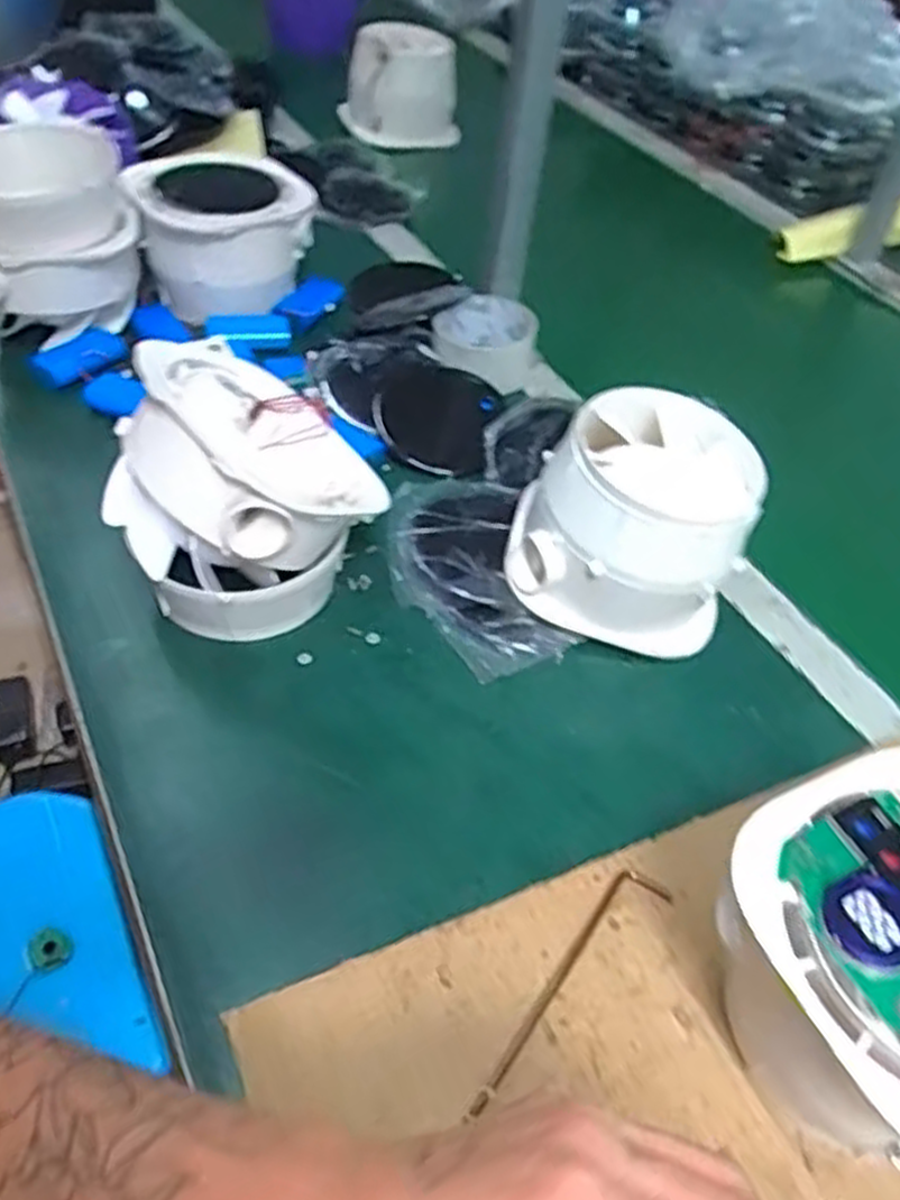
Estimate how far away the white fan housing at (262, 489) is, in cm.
51.2
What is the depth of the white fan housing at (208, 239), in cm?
76.4
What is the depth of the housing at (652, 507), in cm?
54.9
